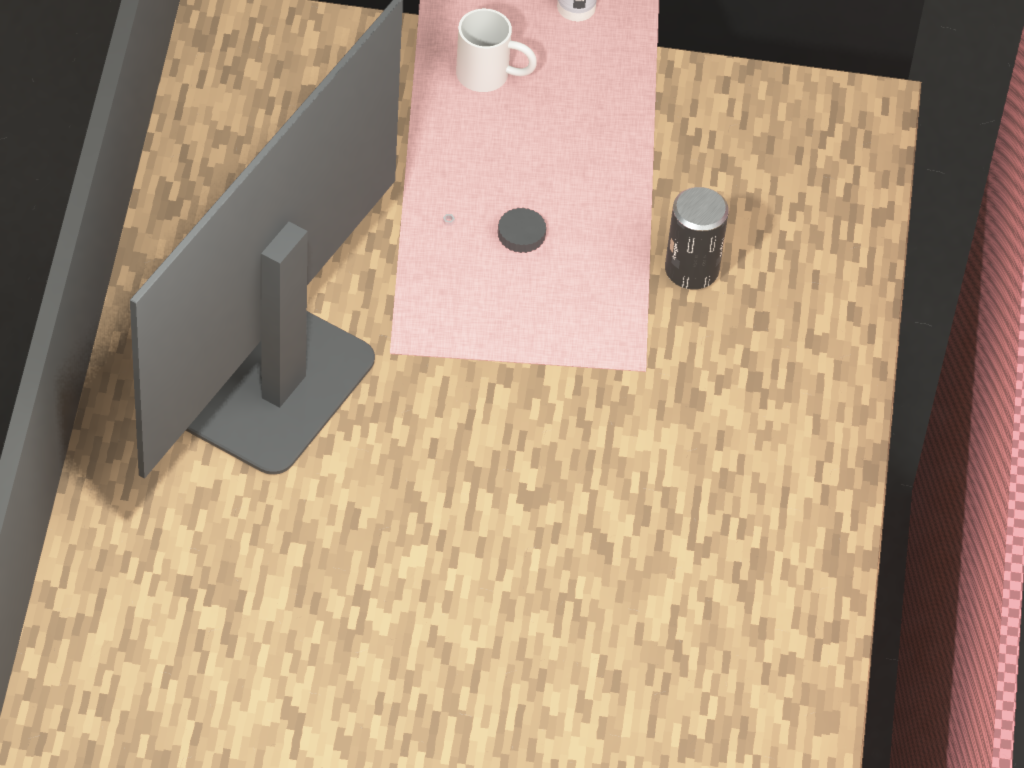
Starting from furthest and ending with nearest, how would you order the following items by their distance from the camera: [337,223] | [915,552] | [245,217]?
[915,552] > [337,223] > [245,217]

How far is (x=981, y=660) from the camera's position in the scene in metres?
4.05

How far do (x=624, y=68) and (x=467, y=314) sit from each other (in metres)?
0.44

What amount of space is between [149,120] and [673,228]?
0.68 meters

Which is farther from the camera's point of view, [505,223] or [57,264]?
[505,223]

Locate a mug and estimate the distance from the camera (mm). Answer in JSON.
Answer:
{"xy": [487, 51], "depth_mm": 4578}

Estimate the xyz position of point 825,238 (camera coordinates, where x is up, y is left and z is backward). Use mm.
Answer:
(177, -381, -4529)

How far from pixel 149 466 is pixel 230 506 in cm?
16.1

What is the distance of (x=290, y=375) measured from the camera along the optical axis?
14.122ft

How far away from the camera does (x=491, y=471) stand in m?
4.30

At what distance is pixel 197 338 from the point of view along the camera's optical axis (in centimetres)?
406.7

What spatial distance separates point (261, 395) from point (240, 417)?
0.130 ft

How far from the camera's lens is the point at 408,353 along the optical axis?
4391 millimetres

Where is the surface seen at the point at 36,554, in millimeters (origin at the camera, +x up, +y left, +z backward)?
(-190, 531, -4164)

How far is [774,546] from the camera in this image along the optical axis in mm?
4255

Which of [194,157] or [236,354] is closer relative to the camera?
[236,354]

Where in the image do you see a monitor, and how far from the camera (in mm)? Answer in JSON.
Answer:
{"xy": [253, 273], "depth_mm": 4125}

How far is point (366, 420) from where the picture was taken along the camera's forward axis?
14.211 feet

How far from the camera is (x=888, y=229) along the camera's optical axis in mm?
4543
